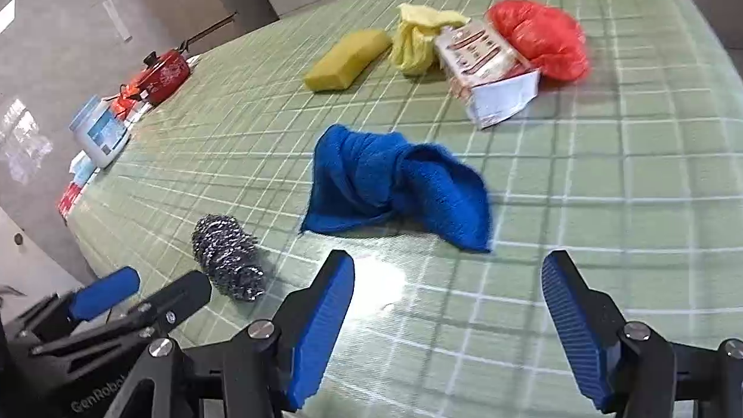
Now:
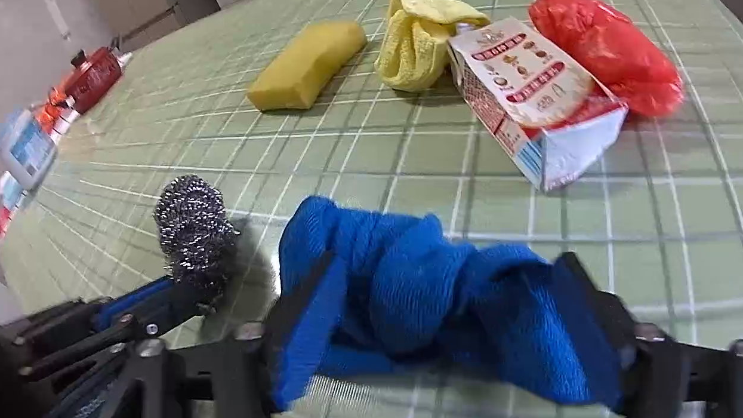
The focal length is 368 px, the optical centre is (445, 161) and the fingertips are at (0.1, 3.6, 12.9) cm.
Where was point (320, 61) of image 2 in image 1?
[354, 57]
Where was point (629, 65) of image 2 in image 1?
[541, 44]
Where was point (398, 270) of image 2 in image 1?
[368, 156]
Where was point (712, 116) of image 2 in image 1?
[627, 80]
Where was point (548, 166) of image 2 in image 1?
[478, 110]
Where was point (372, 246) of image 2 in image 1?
[361, 147]
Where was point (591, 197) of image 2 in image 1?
[511, 132]
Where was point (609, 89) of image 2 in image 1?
[529, 61]
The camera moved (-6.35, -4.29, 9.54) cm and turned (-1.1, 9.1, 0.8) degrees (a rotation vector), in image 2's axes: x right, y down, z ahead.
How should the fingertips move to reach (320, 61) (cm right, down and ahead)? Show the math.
Same point in image 1: (354, 57)
Lens distortion: too large to triangulate
Depth ~ 26.4 cm
Right of the camera ~ -9.7 cm
Down from the camera ~ -7.7 cm
Offset = (right, down, depth) - fingertips = (-9.7, -7.7, 26.4) - (0.1, 3.6, 12.9) = (-9.8, -11.3, 13.5) cm
If I closed now, would that point be between the fingertips? no
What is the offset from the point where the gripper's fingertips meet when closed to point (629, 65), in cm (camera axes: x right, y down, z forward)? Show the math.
Same point in image 1: (541, 44)
Lens distortion: too large to triangulate
Depth ~ 16.2 cm
Right of the camera ~ 9.1 cm
Down from the camera ~ -4.7 cm
Offset = (right, down, depth) - fingertips = (9.1, -4.7, 16.2) - (0.1, 3.6, 12.9) = (9.0, -8.3, 3.3) cm
If I closed now, would that point be between the fingertips? no
